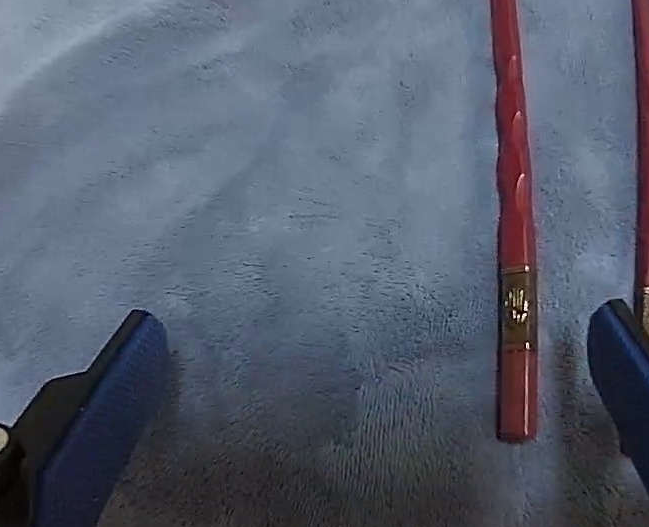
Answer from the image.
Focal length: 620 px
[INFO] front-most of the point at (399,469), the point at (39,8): the point at (399,469)
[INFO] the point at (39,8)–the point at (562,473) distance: 20.7 centimeters
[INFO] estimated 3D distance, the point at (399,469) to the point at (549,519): 3.5 centimeters
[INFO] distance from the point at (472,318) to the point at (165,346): 6.9 centimeters
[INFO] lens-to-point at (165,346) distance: 13.3 centimeters
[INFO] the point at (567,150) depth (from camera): 14.9 centimeters
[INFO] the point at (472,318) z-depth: 13.8 centimeters
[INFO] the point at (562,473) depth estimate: 12.5 centimeters
